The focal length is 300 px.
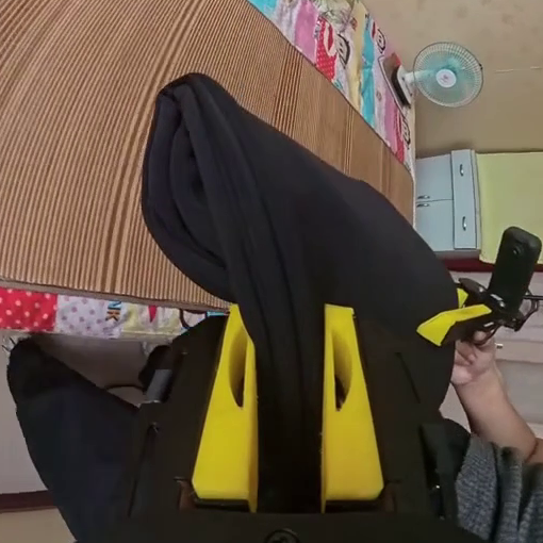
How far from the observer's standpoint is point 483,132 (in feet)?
6.019

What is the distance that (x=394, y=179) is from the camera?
115.7cm

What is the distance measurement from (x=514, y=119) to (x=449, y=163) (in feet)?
2.179

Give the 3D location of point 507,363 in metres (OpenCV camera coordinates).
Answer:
(1.988, 0.721, 1.951)

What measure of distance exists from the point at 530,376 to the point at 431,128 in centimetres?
218.2

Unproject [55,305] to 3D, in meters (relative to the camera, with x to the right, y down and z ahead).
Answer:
(-0.313, 0.038, 0.372)

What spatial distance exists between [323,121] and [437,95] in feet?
2.942

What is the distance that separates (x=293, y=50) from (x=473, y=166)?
2029mm

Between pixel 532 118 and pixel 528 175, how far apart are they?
0.481 meters

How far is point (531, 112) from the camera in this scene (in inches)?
55.58

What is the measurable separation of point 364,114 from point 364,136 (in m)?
0.104

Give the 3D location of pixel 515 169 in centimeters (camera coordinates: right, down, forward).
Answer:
(190.1, -88.5, 183.5)

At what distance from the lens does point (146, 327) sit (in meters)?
0.457

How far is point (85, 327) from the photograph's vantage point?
40.3cm

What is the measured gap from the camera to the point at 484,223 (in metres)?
1.974

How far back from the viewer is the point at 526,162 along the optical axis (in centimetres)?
177.2

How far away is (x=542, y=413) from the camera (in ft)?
5.389

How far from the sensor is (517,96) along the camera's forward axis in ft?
4.372
